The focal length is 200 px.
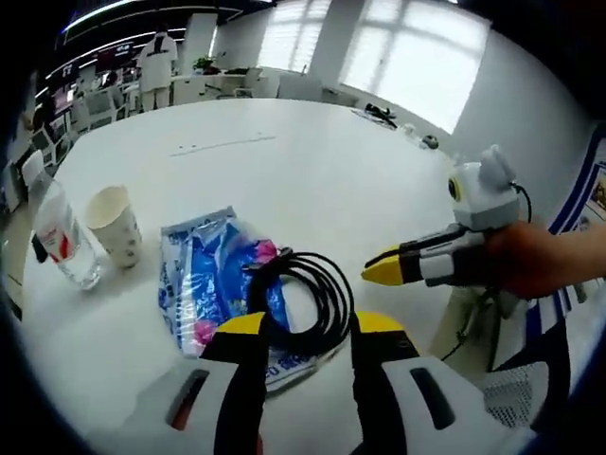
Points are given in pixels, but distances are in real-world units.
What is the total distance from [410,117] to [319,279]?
251.0 cm

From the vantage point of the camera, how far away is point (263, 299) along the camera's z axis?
17.8cm

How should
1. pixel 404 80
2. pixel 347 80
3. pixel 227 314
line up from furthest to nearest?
pixel 347 80 → pixel 404 80 → pixel 227 314

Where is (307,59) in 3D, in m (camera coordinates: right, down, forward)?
(-0.045, -2.918, 2.596)

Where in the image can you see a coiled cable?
[308, 294]

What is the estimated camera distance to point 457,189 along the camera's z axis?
154 mm

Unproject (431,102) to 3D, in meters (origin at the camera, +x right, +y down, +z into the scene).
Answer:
(1.434, -1.457, 1.702)

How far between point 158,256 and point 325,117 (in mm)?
948

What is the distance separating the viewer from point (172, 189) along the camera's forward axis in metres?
0.284

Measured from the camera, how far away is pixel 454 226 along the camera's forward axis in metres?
0.192

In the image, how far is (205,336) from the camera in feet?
0.450

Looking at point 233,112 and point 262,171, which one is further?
point 233,112

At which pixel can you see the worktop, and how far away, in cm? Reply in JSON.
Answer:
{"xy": [284, 161], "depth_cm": 43.5}

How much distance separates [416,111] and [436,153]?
1142 mm

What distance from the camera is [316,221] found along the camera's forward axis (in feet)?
1.039

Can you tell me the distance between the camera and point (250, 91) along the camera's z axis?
2497 millimetres

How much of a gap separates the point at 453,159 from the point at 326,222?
171.9cm

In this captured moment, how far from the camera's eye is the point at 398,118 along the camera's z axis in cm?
205.5

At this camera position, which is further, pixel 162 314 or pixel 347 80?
pixel 347 80
